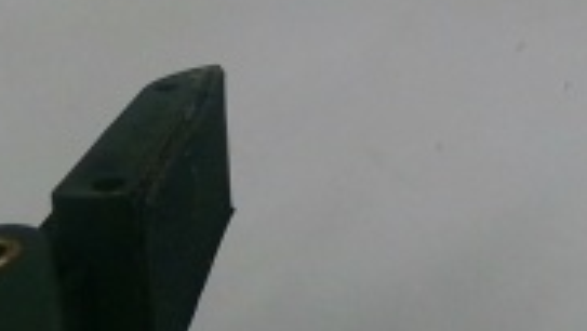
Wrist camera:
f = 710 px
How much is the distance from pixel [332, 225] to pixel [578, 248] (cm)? 7
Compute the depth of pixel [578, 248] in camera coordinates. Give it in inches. 7
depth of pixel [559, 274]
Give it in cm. 19
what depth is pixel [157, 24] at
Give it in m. 0.26
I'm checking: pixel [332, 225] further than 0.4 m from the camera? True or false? False.
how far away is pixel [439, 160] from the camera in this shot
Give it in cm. 21
